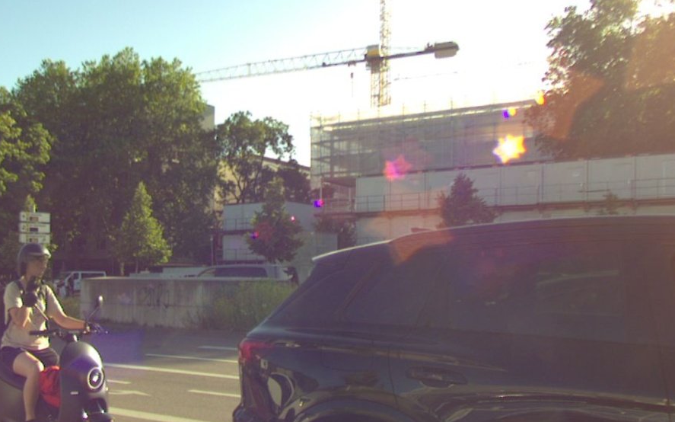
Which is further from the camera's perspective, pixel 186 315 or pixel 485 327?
pixel 186 315

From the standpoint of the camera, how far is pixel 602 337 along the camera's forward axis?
3179 mm

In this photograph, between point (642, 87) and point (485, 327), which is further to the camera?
point (642, 87)

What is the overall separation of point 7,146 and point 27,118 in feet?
10.9

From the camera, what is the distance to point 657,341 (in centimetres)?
303

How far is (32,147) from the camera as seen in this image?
7061cm

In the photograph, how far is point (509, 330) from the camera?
325 centimetres

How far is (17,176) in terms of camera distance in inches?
2526

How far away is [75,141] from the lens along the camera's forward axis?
74.7 m

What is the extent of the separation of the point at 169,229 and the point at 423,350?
251ft

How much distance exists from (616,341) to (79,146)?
77.1 meters

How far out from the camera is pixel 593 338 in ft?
10.3

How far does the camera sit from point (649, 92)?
59650 mm

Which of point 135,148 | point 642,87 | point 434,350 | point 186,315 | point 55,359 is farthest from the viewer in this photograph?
point 135,148

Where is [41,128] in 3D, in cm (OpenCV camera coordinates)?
(-2649, -738, 6496)

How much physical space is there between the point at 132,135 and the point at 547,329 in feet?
252

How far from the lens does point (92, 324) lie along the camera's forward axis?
546cm

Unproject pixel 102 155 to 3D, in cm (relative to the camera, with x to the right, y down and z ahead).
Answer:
(-2253, -529, 7064)

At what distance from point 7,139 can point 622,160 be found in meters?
44.8

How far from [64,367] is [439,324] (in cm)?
334

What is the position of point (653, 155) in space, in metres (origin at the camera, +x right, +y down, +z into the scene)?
(17.26, -2.90, 48.08)

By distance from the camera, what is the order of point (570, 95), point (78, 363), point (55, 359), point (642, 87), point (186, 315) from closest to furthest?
1. point (78, 363)
2. point (55, 359)
3. point (186, 315)
4. point (642, 87)
5. point (570, 95)

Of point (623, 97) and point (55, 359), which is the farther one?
point (623, 97)
